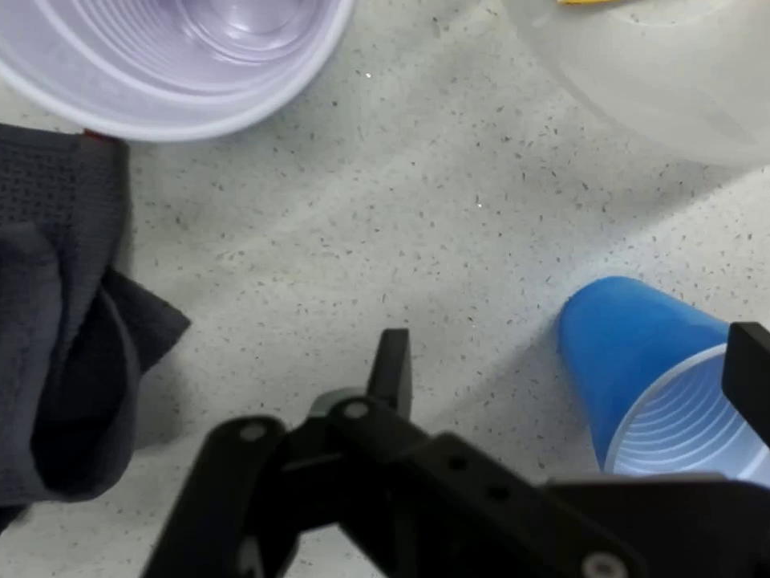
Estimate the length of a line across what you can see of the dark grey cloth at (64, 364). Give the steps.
Physical size ≈ 14.7 cm
Edges: (64, 135), (64, 500)
Size in the image = 500 - 135 = 365 px
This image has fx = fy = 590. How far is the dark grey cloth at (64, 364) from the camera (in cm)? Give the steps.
Depth = focal length · physical size / size in the image = 590 · 14.7 / 365 = 23.8 cm
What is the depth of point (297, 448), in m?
0.113
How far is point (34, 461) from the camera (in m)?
0.242
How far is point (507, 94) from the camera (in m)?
0.260
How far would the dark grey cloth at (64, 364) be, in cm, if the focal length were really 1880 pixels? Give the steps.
Depth = focal length · physical size / size in the image = 1880 · 14.7 / 365 = 75.7 cm
